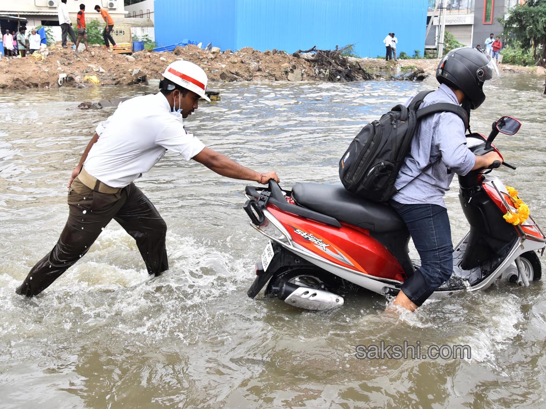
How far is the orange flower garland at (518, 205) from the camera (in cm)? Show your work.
Opposite edges: (513, 187), (513, 225)
Physical span: about 27.1 cm
Apparent span = 225 - 187 = 38 px
Focal length: about 500 px
Depth = focal length * physical span / apparent span = 500 * 27.1 / 38 = 356.6 cm
